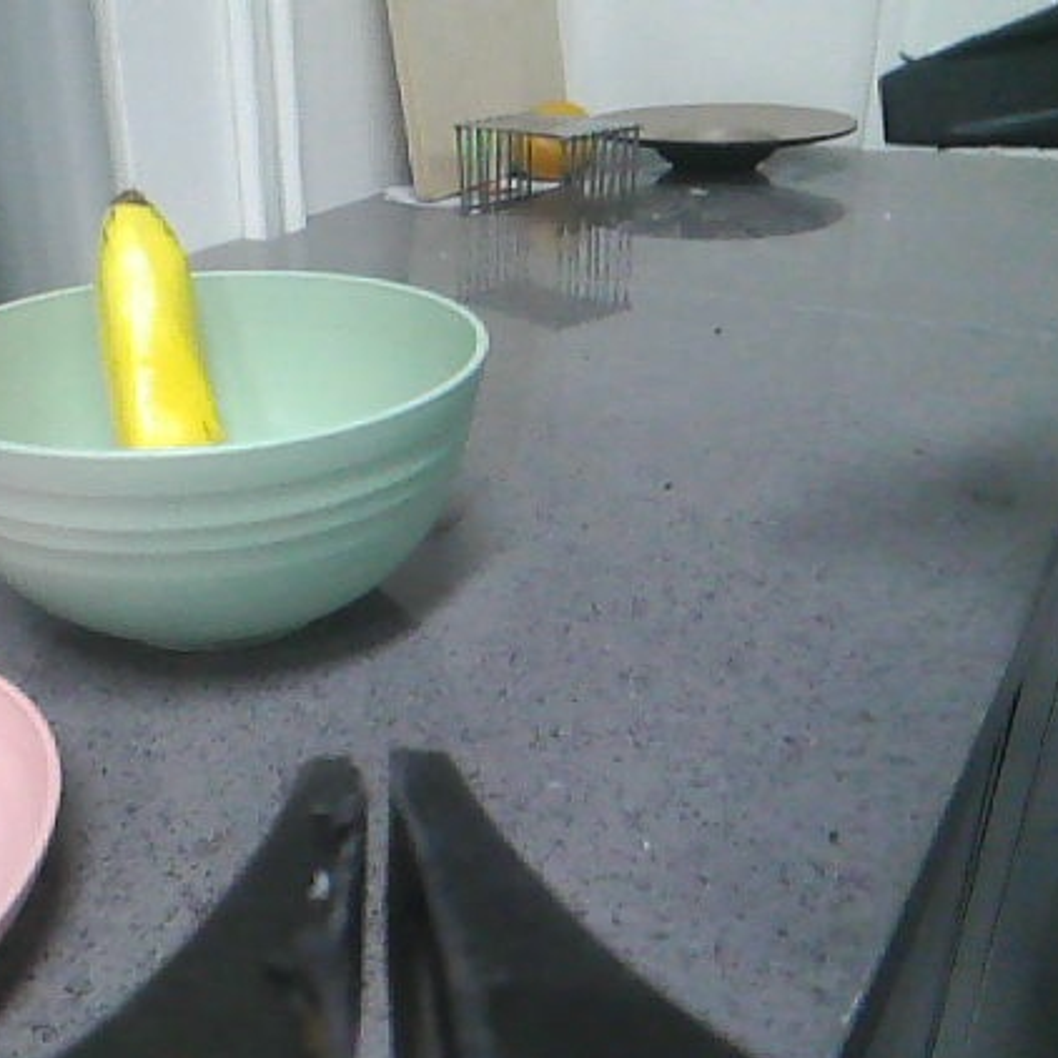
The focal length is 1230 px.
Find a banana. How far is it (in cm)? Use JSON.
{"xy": [164, 407], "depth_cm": 45.4}
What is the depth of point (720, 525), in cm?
48.7
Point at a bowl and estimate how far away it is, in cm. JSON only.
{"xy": [249, 537], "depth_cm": 34.6}
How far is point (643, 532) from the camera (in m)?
0.48
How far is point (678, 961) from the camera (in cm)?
28.8
